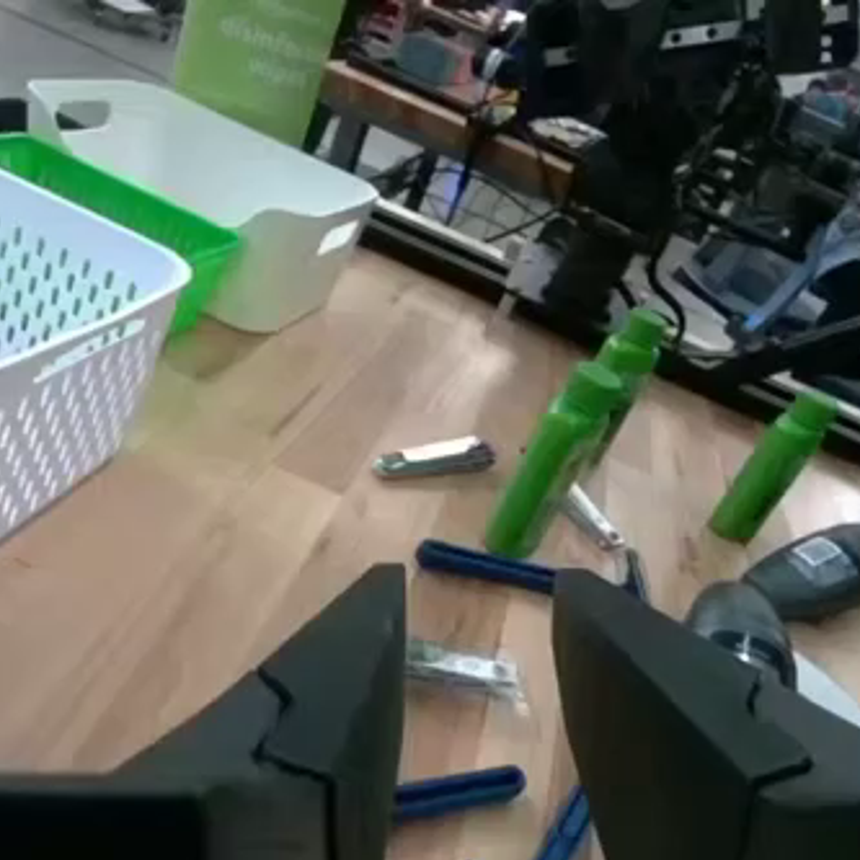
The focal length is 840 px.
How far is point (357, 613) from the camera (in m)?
0.089
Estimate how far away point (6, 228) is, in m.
0.346
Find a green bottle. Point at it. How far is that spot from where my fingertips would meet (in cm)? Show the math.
Where the fingertips would meet: at (486, 618), depth ≈ 11.0 cm
Green bottle: at (572, 424), depth ≈ 36.5 cm
Forward = object depth − fingertip depth = 36.5 − 11.0 = 25.5 cm
Right of the fingertips ≈ 6.1 cm
Down from the fingertips ≈ -3.9 cm
Total distance = √(forward² + right² + down²) = √(25.5² + 6.1² + (-3.9)²) = 26.5 cm
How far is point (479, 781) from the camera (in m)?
0.272
